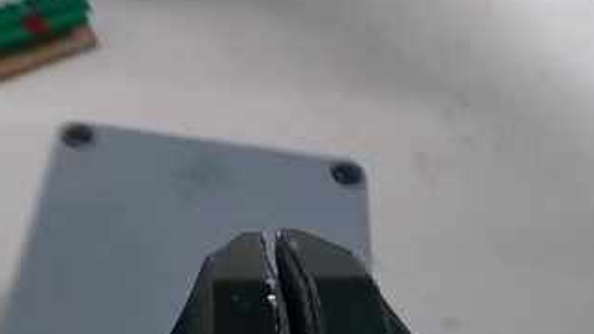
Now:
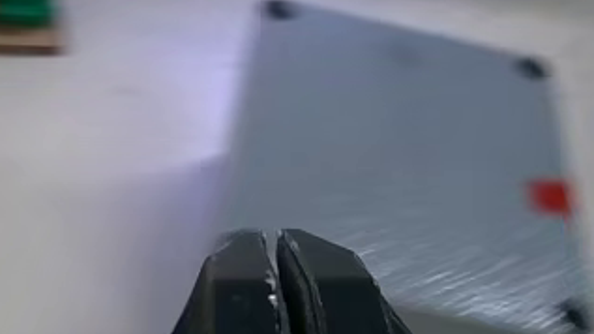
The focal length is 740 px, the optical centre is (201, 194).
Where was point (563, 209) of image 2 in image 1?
hidden
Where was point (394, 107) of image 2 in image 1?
[185, 236]
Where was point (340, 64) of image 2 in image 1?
[134, 192]
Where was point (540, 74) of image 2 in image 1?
[354, 179]
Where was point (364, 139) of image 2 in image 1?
[147, 276]
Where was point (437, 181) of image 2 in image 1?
hidden
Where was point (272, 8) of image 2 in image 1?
[74, 133]
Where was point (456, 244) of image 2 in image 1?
out of view
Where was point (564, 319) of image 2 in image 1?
out of view
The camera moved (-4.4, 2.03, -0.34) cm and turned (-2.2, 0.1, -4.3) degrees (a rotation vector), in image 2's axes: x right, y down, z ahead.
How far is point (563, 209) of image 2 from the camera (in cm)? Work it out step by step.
Same point in image 1: hidden, so can't triangulate
Depth by eye ≈ 14.4 cm
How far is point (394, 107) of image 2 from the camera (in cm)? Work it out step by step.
Same point in image 1: (185, 236)
Lens distortion: small
With the camera's turn undone = (185, 236) rotated by (2.2, -0.1, 4.3) degrees = (182, 206)
Parallax in x = 182 - 394 = -212 px
Pixels from centre = 182 - 201 = -19 px
Depth = (focal length * move right - pixels from centre * move ahead) / parallax = (740 * (-4.4) - (-19) * (-0.34)) / (-212) = (-3256 - 6.46) / (-212) = -3262.46 / (-212) = 15.4 cm
